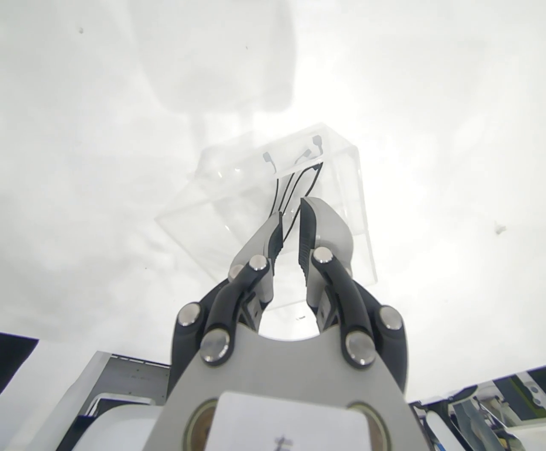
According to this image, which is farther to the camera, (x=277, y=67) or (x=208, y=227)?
(x=208, y=227)

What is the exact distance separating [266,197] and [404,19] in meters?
0.110

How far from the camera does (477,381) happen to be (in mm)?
409

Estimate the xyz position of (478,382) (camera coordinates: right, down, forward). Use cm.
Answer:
(41.8, 37.9, 41.7)

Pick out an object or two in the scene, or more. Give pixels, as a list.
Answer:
- clear box (191,213)
- zip ties (276,188)

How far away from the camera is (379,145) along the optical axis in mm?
114

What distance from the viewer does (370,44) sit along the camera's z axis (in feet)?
0.289

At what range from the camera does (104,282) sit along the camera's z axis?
165 mm

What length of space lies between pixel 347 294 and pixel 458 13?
13.1 cm

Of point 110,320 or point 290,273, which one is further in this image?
point 110,320

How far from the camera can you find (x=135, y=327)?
20.9 cm

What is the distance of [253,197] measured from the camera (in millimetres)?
128

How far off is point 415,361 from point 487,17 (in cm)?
43.0

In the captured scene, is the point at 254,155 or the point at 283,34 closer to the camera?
the point at 283,34

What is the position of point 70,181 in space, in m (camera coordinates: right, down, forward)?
(-0.131, -0.018, 0.114)

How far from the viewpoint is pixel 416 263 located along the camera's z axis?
17.8 centimetres

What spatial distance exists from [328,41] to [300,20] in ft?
0.049

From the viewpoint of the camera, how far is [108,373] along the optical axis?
48.6cm
